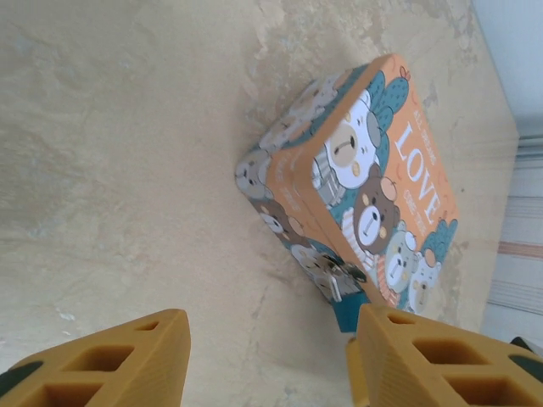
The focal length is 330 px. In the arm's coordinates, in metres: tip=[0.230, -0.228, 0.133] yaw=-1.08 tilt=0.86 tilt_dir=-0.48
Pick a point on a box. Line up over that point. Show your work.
Box: at (373, 170)
Where the gripper would land: (123, 264)
Error right in the image ≈ 0.123 m
Error up in the image ≈ 0.053 m
Image right, in the arm's axes = (cos(yaw), sin(yaw)) = (cos(-1.08), sin(-1.08)) = (0.471, -0.882)
Image up, in the arm's axes = (-sin(yaw), cos(yaw)) = (0.882, 0.471)
Move = error right × image right + error up × image up = 0.123 × (0.471, -0.882) + 0.053 × (0.882, 0.471) = (0.105, -0.084) m
Target = tip + move = (0.230, -0.228) + (0.105, -0.084) = (0.335, -0.312) m
Distance to move = √(0.105² + (-0.084)²) = 0.134 m
Lined up already (within 0.02 m)? 0.134 ≥ 0.02, so no
